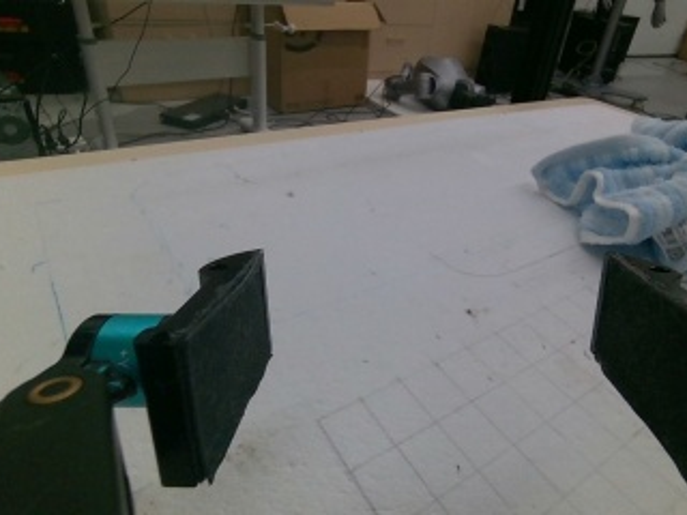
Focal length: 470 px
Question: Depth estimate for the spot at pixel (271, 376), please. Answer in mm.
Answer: roughly 195 millimeters

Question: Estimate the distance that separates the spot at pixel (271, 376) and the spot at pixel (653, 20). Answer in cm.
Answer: roughly 414.0 centimeters

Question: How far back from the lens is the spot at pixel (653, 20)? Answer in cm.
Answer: roughly 316.1 centimeters

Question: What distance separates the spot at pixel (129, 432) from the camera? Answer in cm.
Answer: roughly 17.1 centimeters

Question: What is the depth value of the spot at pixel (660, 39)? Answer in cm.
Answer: roughly 356.9 centimeters

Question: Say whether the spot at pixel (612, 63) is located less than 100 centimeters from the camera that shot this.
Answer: no

